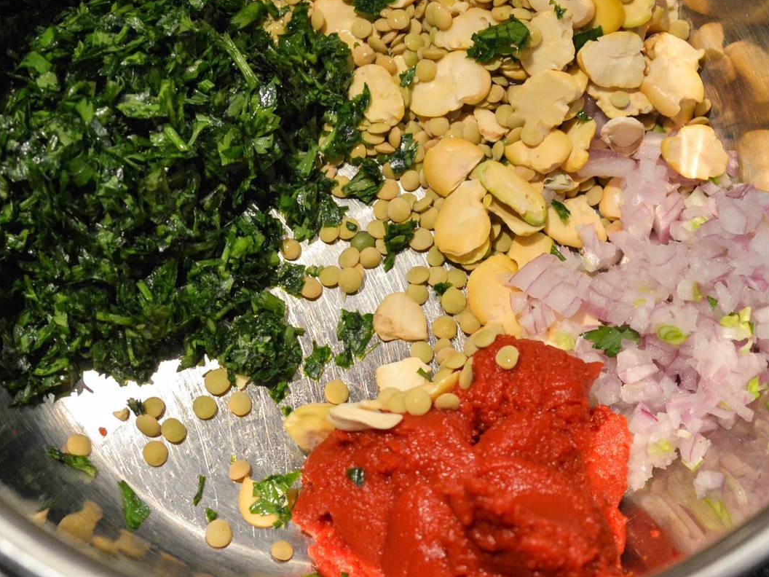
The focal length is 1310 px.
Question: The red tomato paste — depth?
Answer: ~311 millimeters.

